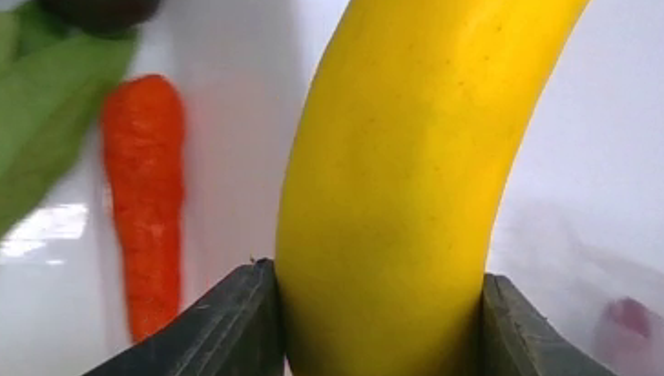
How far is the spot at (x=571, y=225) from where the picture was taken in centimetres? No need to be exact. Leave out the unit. 48
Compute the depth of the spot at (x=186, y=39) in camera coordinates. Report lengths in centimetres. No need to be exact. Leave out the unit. 36
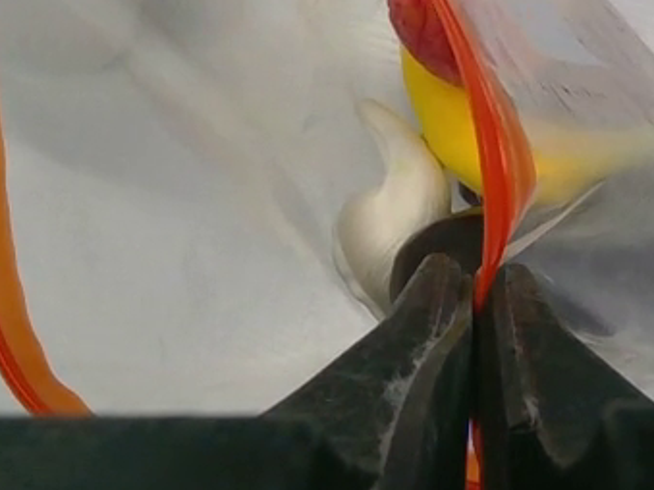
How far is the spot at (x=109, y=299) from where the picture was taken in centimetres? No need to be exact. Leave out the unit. 46
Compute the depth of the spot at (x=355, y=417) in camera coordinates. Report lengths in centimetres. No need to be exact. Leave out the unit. 8
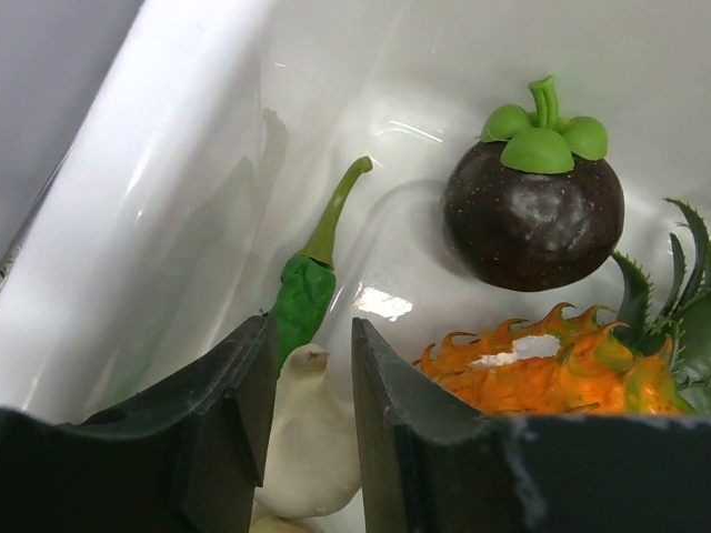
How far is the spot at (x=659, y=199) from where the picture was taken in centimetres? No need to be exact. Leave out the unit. 21
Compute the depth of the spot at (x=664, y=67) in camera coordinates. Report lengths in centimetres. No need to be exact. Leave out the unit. 15
